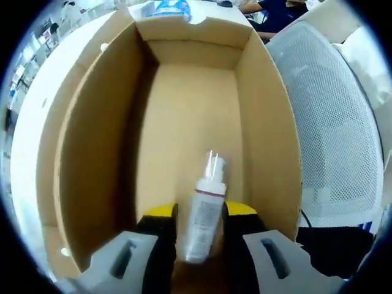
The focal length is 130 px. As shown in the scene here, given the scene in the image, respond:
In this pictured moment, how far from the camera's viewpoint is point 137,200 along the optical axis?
0.407ft

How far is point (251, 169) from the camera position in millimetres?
124

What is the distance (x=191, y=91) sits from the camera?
165mm

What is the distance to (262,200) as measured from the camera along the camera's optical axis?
10.0 centimetres

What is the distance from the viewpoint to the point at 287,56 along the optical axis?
0.205m

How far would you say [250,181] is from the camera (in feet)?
0.415

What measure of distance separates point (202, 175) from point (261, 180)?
63mm

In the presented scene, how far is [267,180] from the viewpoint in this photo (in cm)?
9.5

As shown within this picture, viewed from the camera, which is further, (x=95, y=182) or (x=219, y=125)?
(x=219, y=125)

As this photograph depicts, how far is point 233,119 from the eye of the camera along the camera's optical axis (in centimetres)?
16.2

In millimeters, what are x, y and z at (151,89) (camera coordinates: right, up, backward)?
(-69, 79, -159)

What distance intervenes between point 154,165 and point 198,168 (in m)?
0.049

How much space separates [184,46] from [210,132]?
0.420 ft

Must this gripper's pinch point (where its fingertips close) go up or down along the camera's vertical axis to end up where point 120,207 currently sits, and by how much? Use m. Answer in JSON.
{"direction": "down", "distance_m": 0.022}

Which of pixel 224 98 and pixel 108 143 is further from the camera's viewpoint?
pixel 224 98

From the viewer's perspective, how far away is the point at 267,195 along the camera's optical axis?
92mm

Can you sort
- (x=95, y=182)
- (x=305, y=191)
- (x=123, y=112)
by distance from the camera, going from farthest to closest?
(x=305, y=191)
(x=123, y=112)
(x=95, y=182)

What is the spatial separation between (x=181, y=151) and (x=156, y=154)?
0.095 feet

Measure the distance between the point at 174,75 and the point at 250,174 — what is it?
0.556ft

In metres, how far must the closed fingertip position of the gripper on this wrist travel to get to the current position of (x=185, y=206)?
0.021

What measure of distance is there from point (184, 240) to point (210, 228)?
56 mm

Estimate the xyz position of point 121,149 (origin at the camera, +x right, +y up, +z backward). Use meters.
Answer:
(-0.091, -0.004, -0.129)

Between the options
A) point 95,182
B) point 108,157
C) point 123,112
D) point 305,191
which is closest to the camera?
point 95,182

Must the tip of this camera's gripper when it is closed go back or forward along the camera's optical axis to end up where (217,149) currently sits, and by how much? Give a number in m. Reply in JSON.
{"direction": "forward", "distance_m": 0.024}

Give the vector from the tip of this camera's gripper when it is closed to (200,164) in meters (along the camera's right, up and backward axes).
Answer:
(0.002, 0.031, -0.018)

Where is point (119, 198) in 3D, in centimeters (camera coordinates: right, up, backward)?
(-9.3, -6.0, -11.7)

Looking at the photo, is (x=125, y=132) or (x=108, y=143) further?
(x=125, y=132)
